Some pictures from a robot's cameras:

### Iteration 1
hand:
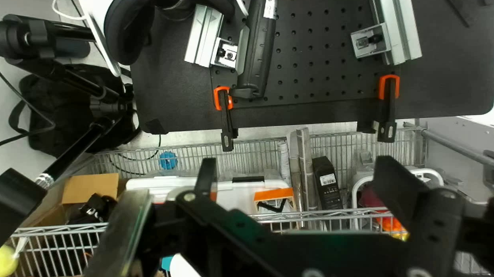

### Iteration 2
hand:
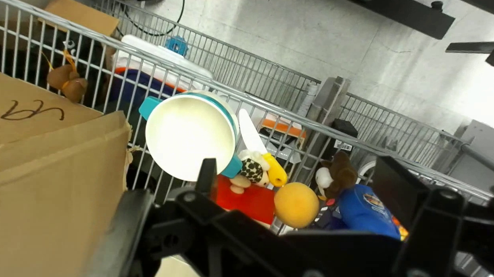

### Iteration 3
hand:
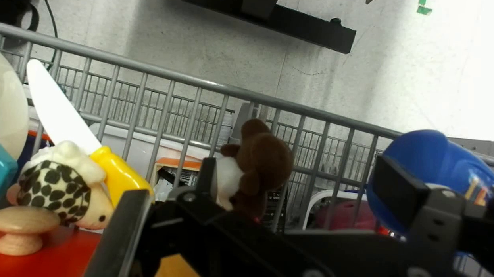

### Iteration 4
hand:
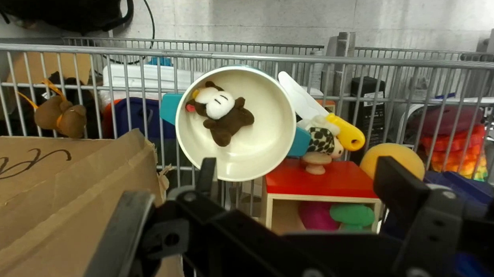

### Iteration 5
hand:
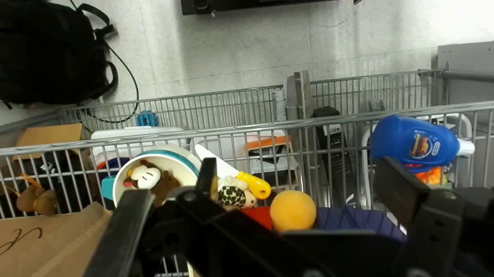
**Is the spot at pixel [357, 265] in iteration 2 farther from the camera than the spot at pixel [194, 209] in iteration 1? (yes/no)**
no

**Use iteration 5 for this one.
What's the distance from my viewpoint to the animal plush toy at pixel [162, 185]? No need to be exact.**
0.42 m

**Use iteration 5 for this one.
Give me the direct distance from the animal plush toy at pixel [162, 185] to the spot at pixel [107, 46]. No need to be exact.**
0.94 m

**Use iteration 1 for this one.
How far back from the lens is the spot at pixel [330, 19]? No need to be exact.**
0.45 m

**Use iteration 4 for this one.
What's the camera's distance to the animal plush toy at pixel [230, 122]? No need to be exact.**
0.33 m

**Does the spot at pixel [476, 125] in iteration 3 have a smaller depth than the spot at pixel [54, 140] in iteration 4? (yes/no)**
no

